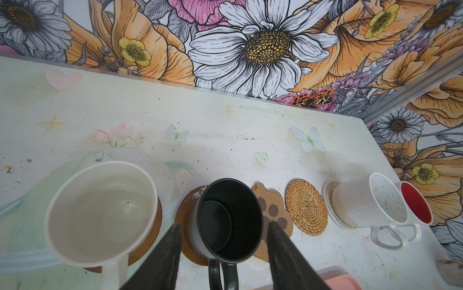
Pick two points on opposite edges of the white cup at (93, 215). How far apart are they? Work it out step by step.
Actual size ~ 8.0 cm
Endpoints: (54, 196), (144, 239)
Size in the image = sqrt((144 - 54)**2 + (239 - 196)**2) = 100 px
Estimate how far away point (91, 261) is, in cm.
12.6
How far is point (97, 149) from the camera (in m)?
0.269
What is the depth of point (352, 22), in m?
0.353
